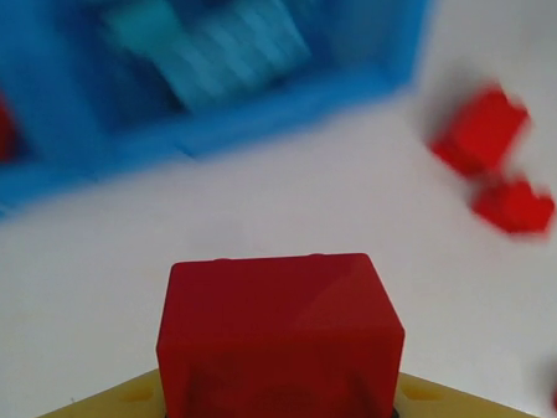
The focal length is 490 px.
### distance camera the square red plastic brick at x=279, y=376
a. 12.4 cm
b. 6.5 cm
b.

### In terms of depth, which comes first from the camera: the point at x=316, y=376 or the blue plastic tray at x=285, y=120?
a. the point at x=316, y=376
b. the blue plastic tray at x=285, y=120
a.

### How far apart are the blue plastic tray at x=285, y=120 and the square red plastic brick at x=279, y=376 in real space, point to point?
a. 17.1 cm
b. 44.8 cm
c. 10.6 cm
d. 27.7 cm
a.

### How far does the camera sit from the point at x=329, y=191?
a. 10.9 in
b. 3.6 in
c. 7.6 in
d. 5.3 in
a.

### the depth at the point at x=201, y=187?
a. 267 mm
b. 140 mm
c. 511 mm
a.

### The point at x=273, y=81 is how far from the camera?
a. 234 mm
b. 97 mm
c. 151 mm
a.

